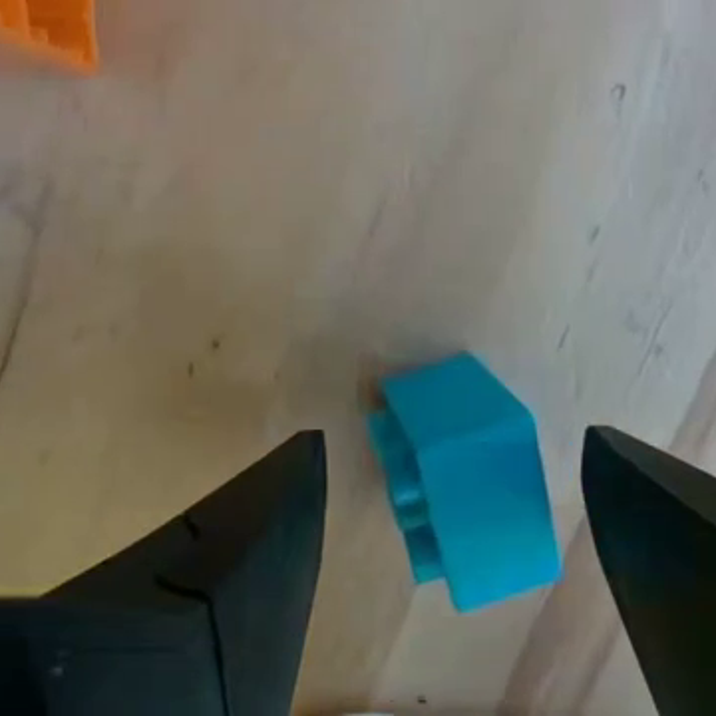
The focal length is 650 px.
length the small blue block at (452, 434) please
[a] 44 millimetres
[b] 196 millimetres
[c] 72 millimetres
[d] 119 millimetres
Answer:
[a]
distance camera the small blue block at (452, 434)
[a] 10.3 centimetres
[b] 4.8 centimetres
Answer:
[a]
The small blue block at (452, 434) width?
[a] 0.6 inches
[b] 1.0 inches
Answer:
[b]
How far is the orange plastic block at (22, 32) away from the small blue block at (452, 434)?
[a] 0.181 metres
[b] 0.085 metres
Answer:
[b]
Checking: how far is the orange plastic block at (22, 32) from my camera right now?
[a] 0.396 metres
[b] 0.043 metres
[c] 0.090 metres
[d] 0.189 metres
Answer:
[c]
